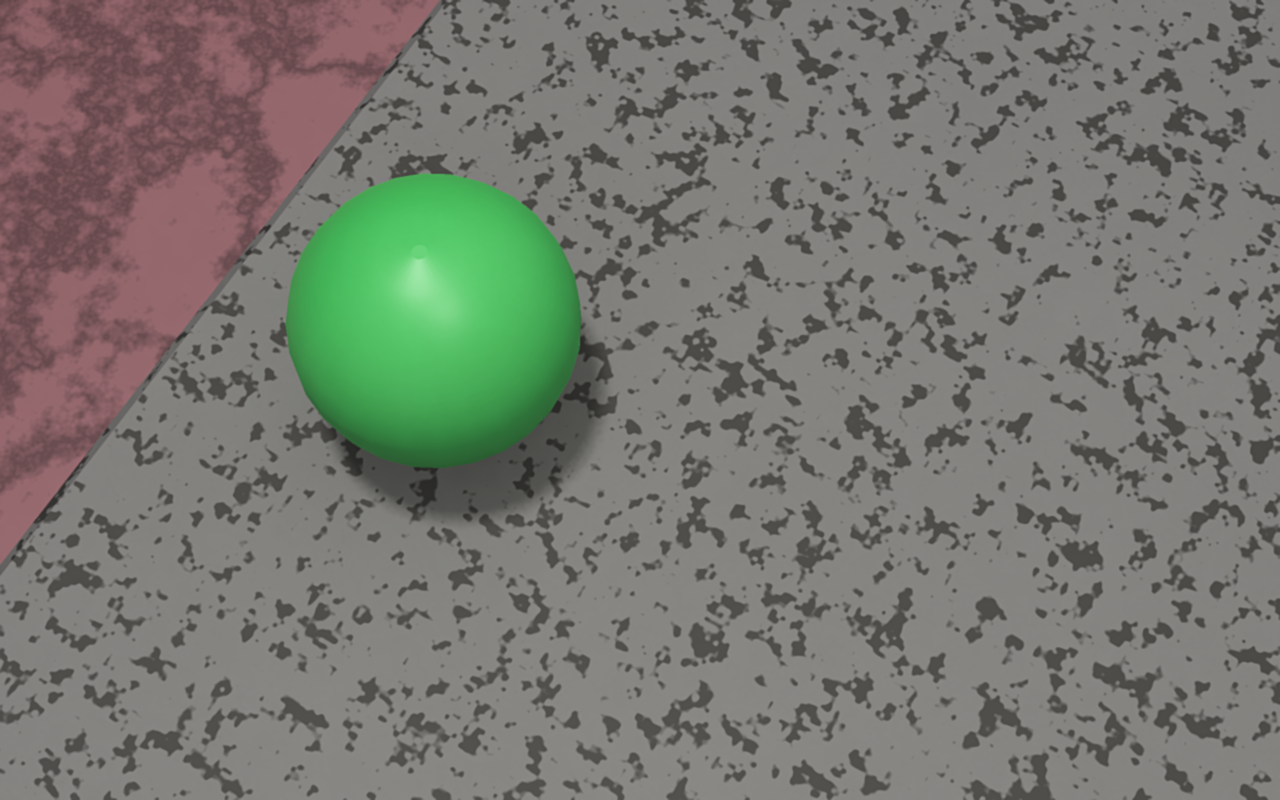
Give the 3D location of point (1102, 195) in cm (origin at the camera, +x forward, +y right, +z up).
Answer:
(30.0, 7.0, 3.1)

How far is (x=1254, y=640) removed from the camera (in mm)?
272

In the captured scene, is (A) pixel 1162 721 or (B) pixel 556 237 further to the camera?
(B) pixel 556 237

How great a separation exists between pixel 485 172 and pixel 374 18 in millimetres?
1167

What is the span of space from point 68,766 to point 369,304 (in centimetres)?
7.6

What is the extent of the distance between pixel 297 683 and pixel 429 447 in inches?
1.54

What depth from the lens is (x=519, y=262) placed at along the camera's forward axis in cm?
25.5

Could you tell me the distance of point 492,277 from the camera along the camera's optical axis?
0.252 metres

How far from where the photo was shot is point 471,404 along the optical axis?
0.835 ft

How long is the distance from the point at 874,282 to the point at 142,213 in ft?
3.751

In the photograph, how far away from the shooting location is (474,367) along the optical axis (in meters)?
0.252

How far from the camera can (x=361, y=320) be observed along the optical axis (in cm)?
25.1

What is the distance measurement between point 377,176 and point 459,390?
0.201 feet

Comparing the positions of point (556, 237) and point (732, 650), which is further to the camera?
point (556, 237)

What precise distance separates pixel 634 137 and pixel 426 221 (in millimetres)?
60

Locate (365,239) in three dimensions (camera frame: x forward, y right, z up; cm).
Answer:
(25.4, -3.5, 2.1)

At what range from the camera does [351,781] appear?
26.4cm

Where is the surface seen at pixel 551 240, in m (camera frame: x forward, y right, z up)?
(0.265, -0.012, 0.021)

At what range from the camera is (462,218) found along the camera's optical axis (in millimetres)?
255

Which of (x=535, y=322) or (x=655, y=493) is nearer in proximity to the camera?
(x=535, y=322)

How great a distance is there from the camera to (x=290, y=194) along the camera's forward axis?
11.89 inches
